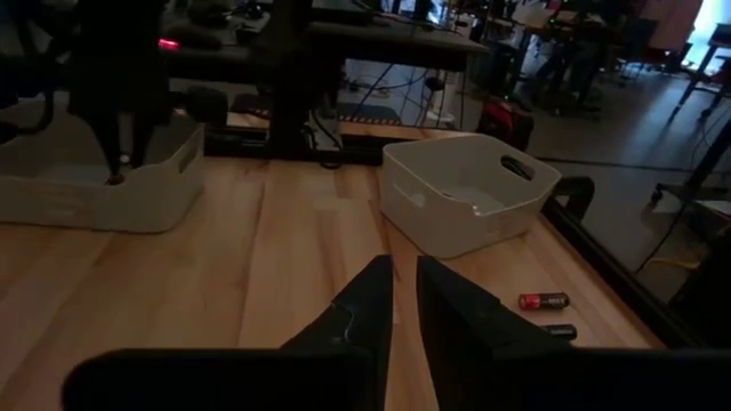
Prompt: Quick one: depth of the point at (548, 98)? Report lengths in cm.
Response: 429.2 cm, roughly.

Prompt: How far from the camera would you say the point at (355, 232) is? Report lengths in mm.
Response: I'd say 428 mm.

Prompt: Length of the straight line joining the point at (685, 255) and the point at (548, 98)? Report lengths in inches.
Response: Straight line: 107.7 in.

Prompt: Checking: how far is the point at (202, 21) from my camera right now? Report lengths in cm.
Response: 96.4 cm, roughly.

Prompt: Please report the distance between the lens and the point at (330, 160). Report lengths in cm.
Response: Around 56.7 cm.

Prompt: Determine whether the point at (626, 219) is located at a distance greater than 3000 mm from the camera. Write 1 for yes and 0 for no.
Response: 0

